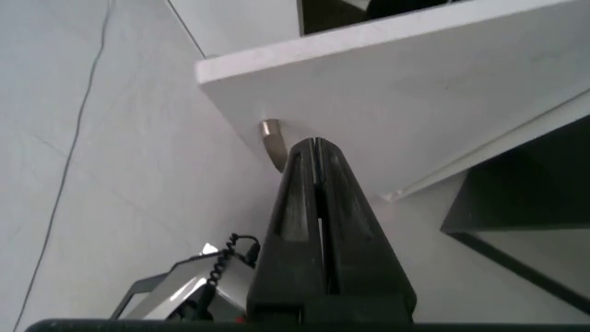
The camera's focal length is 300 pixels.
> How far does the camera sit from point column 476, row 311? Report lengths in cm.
Around 84.8 cm
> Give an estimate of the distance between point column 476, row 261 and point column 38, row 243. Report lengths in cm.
Around 146.7 cm
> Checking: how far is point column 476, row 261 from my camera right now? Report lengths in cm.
Around 87.2 cm
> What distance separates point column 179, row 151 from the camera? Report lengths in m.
Around 1.058 m
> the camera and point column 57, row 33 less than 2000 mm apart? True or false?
True
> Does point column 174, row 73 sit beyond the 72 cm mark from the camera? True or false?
True
